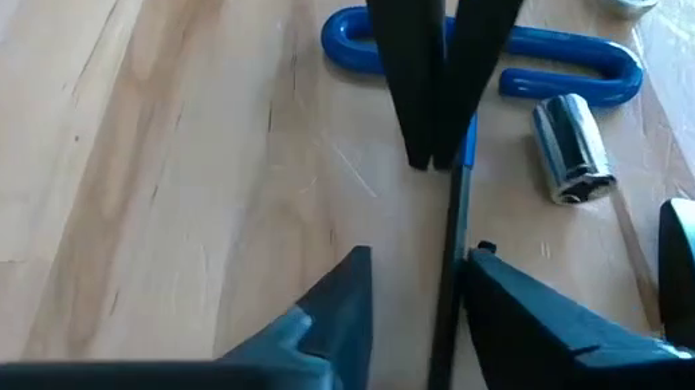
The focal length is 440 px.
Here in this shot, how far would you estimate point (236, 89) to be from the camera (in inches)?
4.55

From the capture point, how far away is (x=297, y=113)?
106 millimetres

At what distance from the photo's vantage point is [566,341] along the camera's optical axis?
5.9 centimetres

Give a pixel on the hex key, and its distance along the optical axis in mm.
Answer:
(482, 59), 85 mm

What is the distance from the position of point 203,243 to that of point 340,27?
6.3 cm

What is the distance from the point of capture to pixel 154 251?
93 millimetres

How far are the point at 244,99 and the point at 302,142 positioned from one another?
0.86 inches

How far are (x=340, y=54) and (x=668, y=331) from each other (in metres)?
0.094

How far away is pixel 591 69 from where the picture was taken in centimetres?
11.5

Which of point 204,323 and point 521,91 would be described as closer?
point 204,323

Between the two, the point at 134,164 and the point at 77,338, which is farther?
the point at 134,164

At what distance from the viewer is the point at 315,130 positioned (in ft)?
0.338

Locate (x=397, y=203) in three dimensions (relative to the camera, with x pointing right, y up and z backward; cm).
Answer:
(1.1, -0.2, -9.5)

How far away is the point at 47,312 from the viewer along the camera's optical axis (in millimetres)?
87

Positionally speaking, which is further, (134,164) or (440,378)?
(134,164)

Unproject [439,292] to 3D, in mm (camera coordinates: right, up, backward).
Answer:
(19, -20, -88)

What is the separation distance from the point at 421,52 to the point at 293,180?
39mm

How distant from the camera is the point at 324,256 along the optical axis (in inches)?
3.54
